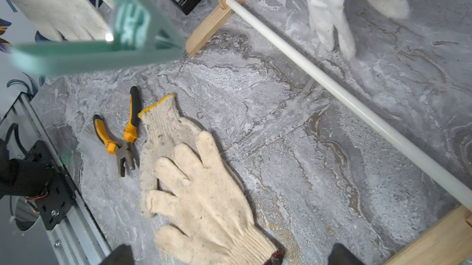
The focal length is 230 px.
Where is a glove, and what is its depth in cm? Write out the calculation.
Position in the image: (213, 238)
Opposite edges: (164, 251), (247, 202)
Apparent span = sqrt((247 - 164)^2 + (251 - 202)^2) = 96 px
Actual span ≈ 13.6 cm
Distance from the camera = focal length * actual span / apparent span = 230 * 13.6 / 96 = 32.6 cm
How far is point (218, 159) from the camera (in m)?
0.326
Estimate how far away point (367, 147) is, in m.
0.271
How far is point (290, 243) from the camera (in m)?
0.272
